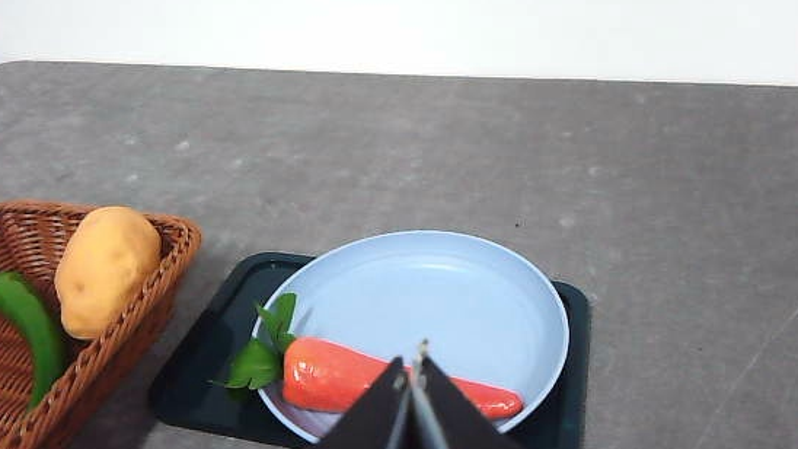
- Is the width of the potato under 2.7 centimeters? Write 1 for yes and 0 for no.
- 0
- Given that the green vegetable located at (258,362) won't move, must the potato go left or right to reach it?
- Right.
- Toward the potato, does the green vegetable need to move up or down in the image?
- Up.
- Direction check: does moving the green vegetable to the plate located at (380,293) mean going left or right in the image?
- Right.
- Can you tell me if the potato is right or left of the carrot in this shot?
- Left.
- Looking at the picture, would you say the green pepper is left or right of the green vegetable?
- Left.
